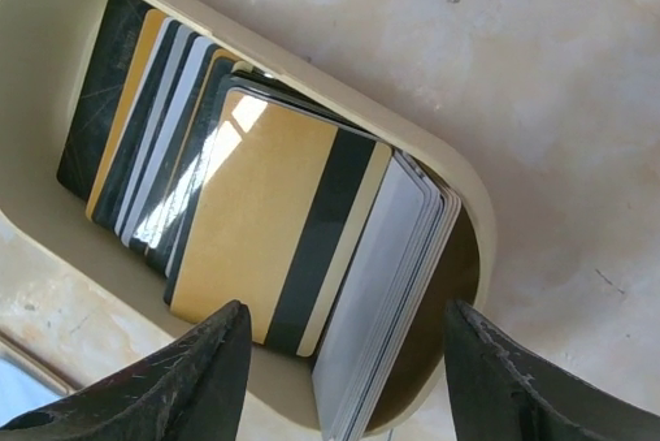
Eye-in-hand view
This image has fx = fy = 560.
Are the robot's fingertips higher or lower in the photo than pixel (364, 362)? Higher
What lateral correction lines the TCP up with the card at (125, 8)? Left by 8.1 centimeters
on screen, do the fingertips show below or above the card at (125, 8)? Below
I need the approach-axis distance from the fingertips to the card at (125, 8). 11.1 centimeters
